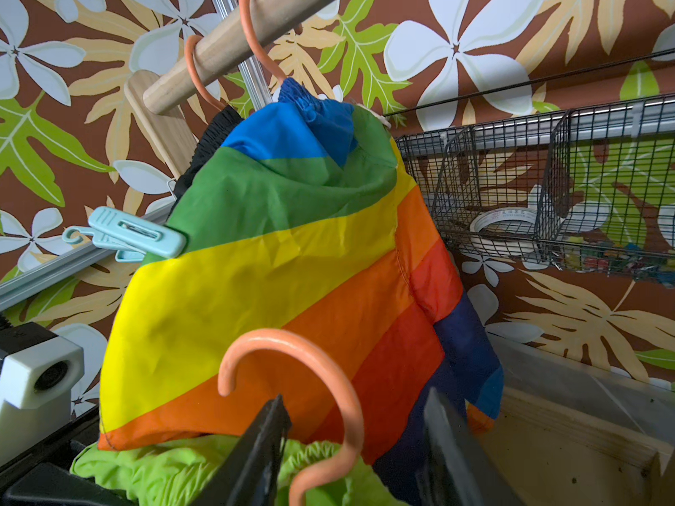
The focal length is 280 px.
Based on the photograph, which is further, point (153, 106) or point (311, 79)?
point (311, 79)

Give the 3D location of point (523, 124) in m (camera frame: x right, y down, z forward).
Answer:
(0.235, -0.151, 0.349)

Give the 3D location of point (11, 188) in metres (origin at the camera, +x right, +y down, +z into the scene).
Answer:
(-0.494, -0.091, 0.446)

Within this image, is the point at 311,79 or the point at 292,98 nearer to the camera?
the point at 292,98

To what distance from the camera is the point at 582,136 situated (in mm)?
316

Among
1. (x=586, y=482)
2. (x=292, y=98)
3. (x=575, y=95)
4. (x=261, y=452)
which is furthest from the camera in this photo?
(x=586, y=482)

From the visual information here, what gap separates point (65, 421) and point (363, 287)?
0.25 meters

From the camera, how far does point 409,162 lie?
1.683 ft

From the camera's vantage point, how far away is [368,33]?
44.9cm

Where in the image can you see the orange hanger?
(290, 335)

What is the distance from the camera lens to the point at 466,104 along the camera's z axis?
0.41 meters

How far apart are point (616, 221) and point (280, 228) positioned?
440 millimetres

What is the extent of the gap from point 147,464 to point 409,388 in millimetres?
209

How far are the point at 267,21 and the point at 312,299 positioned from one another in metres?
0.19

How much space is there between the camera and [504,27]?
0.34 meters

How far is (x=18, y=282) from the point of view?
1.475ft

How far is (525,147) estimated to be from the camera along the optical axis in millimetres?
384

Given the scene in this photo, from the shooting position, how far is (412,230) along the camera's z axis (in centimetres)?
31.7
